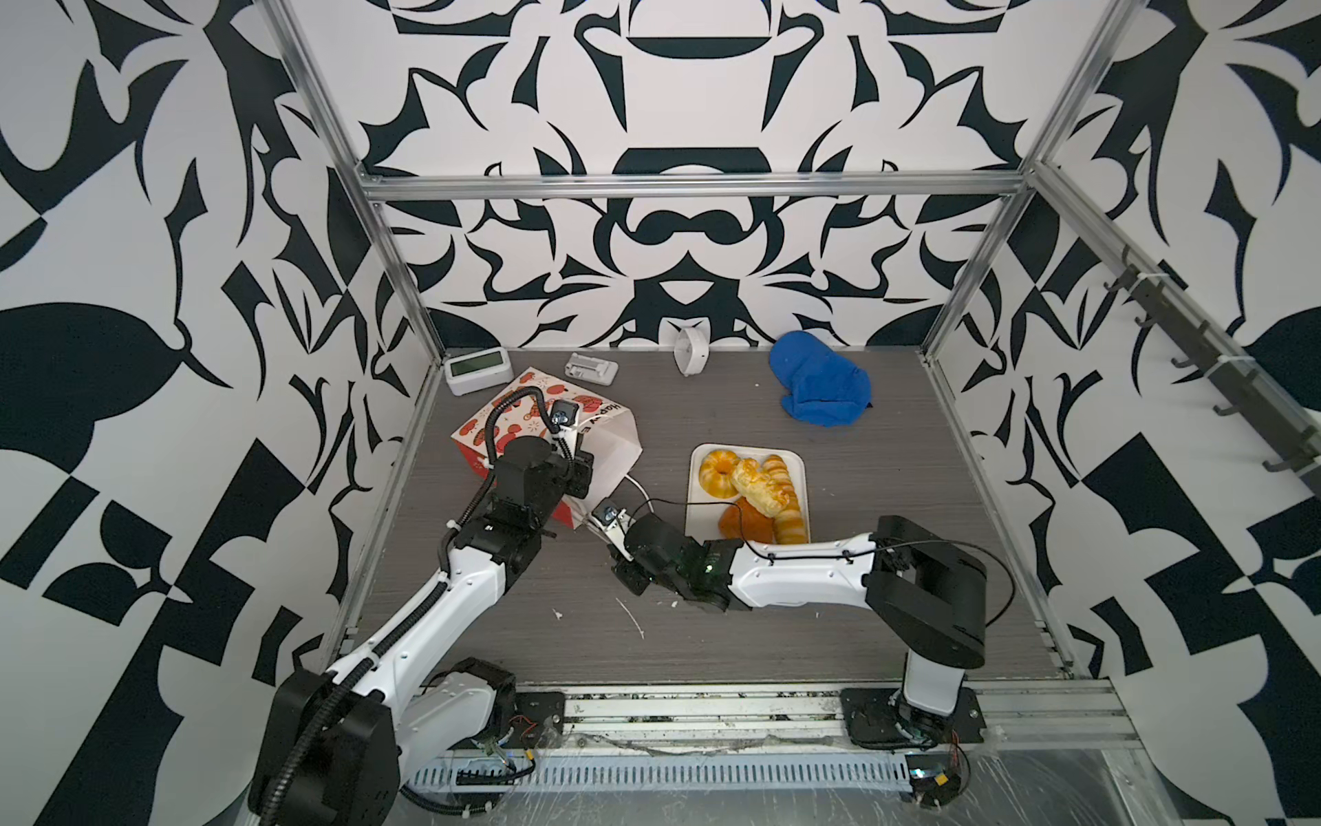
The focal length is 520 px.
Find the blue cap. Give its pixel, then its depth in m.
(824, 387), 1.140 m
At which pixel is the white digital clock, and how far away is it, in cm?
(466, 373), 112.7 cm
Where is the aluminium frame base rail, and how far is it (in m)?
(565, 721), 0.756 m
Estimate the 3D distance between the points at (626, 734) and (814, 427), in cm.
66.1
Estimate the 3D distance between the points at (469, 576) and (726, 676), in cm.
46.0
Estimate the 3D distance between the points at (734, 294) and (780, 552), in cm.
71.4
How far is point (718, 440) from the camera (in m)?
1.069
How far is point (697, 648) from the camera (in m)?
0.816
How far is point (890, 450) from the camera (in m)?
1.051
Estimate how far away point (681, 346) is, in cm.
118.6
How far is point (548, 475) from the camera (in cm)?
63.8
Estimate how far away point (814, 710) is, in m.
0.764
